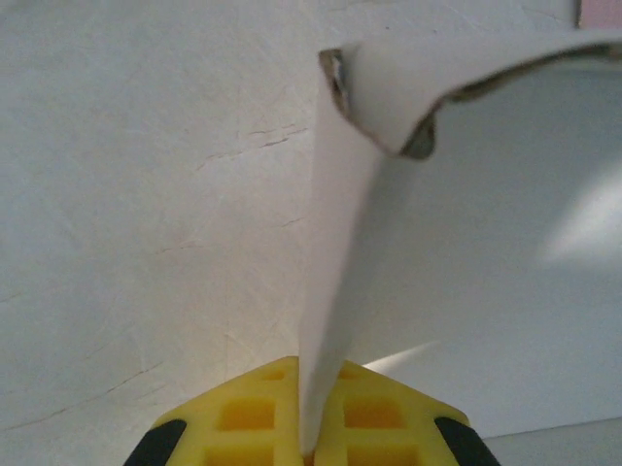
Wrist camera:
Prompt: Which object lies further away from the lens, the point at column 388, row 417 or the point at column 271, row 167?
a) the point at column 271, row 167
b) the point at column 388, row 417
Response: a) the point at column 271, row 167

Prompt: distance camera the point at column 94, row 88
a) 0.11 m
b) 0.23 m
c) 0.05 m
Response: a) 0.11 m

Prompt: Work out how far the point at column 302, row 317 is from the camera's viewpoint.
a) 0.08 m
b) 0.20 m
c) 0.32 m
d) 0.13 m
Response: d) 0.13 m

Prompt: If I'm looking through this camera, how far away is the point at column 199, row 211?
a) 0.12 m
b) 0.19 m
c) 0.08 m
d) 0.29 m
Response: a) 0.12 m

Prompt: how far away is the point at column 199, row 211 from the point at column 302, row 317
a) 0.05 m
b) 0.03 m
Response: a) 0.05 m

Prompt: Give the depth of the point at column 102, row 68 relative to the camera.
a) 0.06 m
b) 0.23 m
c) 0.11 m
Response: c) 0.11 m

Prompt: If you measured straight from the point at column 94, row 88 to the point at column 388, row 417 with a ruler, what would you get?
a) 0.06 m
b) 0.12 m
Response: b) 0.12 m

